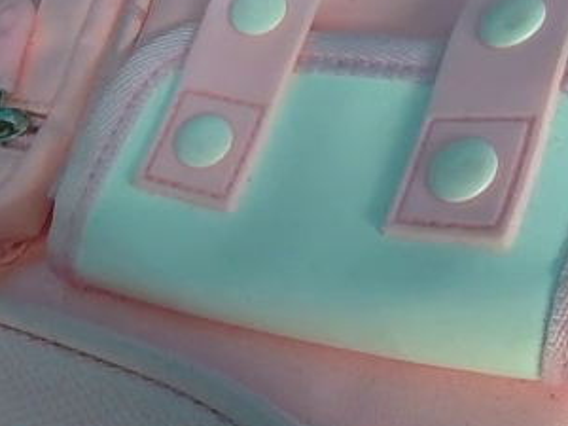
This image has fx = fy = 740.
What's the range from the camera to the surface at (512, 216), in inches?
4.8 inches
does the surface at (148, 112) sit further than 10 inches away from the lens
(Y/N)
N
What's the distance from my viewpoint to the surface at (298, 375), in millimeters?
133 millimeters
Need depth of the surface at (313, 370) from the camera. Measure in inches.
5.2 inches
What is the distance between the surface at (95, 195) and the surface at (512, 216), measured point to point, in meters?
0.081 meters
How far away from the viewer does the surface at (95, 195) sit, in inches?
5.9 inches
